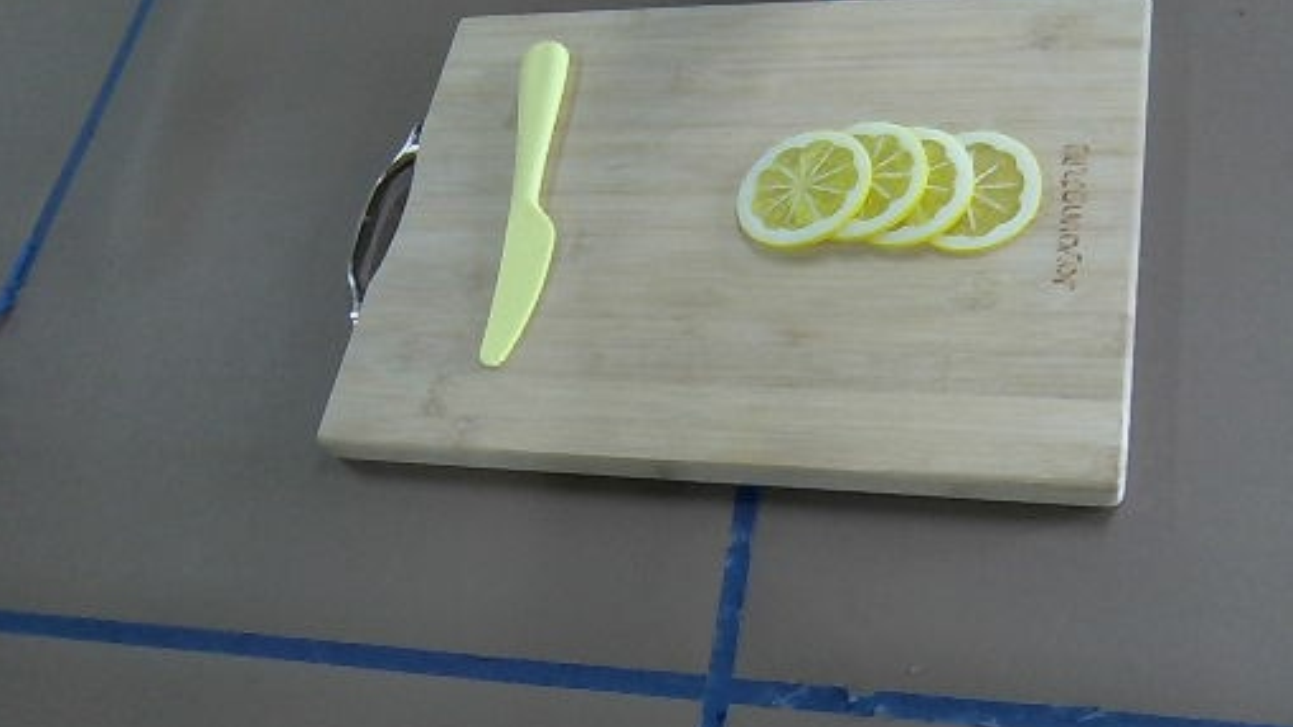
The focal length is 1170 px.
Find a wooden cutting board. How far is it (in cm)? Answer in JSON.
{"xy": [687, 352], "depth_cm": 47.9}
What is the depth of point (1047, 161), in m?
0.48
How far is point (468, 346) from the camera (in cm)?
50.1
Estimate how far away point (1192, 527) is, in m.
0.43
